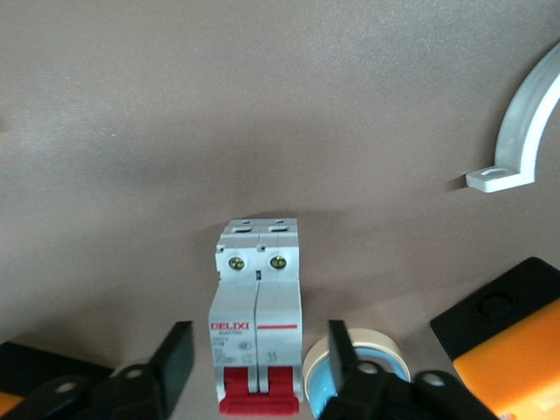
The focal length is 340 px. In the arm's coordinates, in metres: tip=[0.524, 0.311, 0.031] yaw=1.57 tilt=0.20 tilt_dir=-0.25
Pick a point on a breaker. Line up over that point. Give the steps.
Breaker: at (258, 306)
Where the gripper would land: (259, 334)
Gap right in the image ≈ 0.003 m
Gap up in the image ≈ 0.030 m
Image right, in the arm's axes = (cos(yaw), sin(yaw)) = (cos(1.57), sin(1.57)) = (0.001, 1.000)
Image up, in the arm's axes = (-sin(yaw), cos(yaw)) = (-1.000, 0.001)
Move = gap right * image right + gap up * image up = 0.003 * (0.001, 1.000) + 0.030 * (-1.000, 0.001) = (-0.030, 0.003) m
Goal = tip + move = (0.524, 0.311) + (-0.030, 0.003) = (0.494, 0.314) m
Distance to move = sqrt((-0.030)^2 + 0.003^2) = 0.030 m
Already lined up (within 0.02 m)? 0.030 >= 0.02, so no
